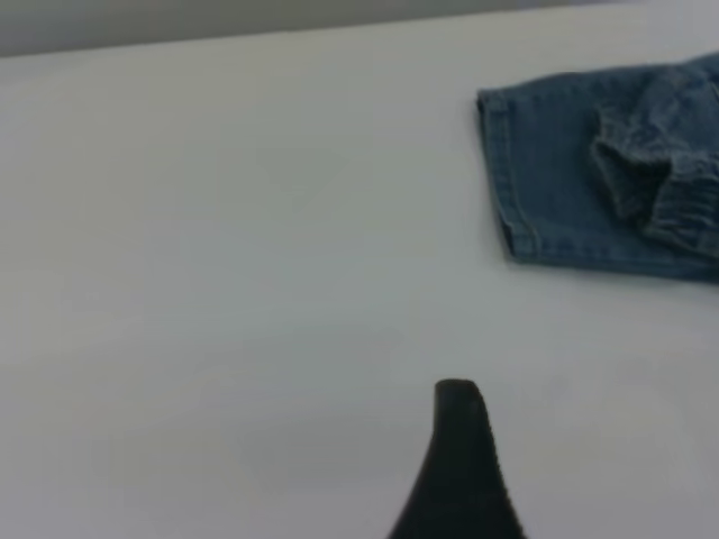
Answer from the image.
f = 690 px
Prompt: Find the distance between the pants near (562, 180) and point (307, 185). Use meters.
Response: 0.207 meters

Prompt: Estimate the real-world distance between point (415, 116) and point (421, 435). Use meters.
Response: 0.300 meters

Prompt: Along the viewing direction, how far away is the pants near (562, 180)? Use meters.
Response: 0.559 meters

Prompt: Can you see whether point (307, 185) or point (466, 431) is farther from the camera?
Response: point (307, 185)

Prompt: please estimate depth for point (421, 435)
Use meters.
Response: 0.441 meters

Prompt: Point (62, 451) and point (278, 155): which one is nearer to the camera?
Response: point (62, 451)

